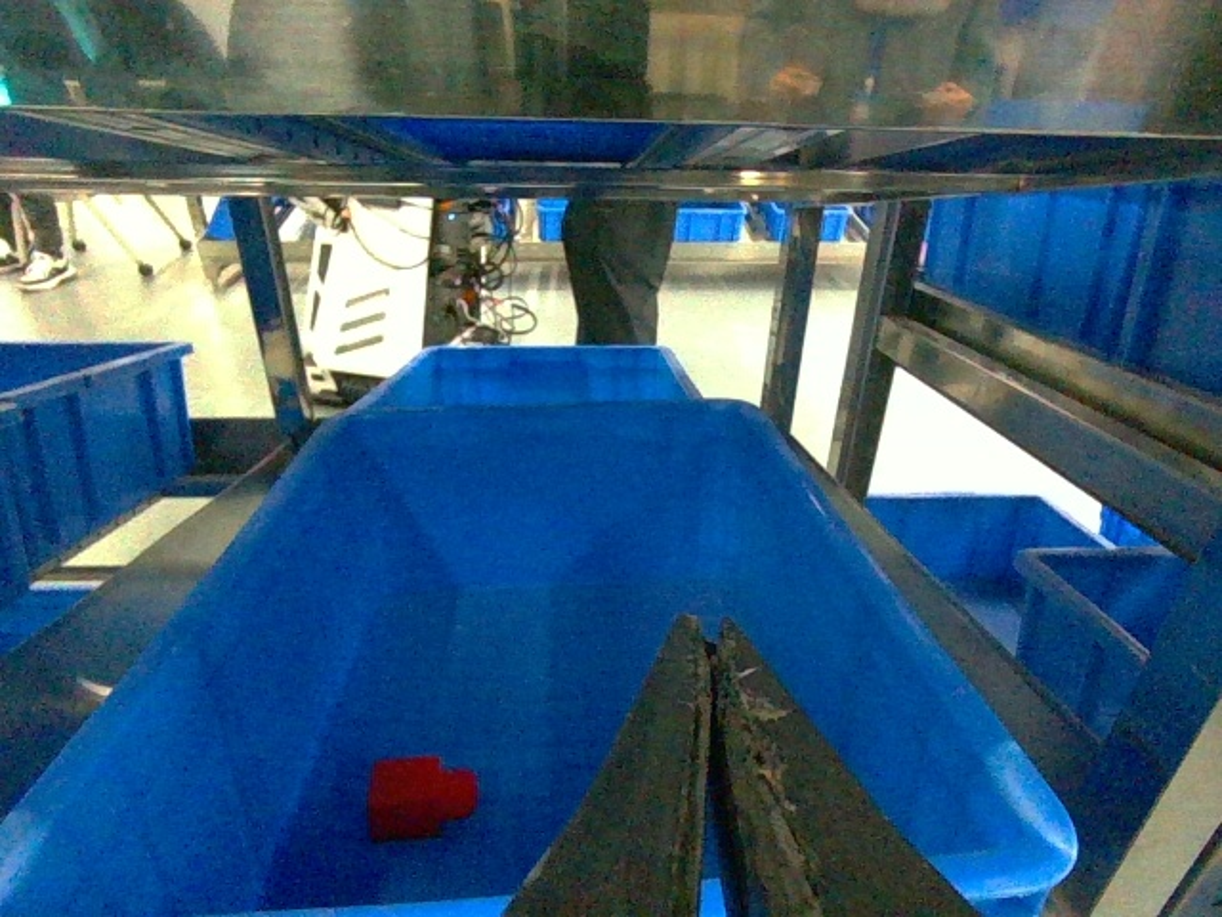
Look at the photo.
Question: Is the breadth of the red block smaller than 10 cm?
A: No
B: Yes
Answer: B

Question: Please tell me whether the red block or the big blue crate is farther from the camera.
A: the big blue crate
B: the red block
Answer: B

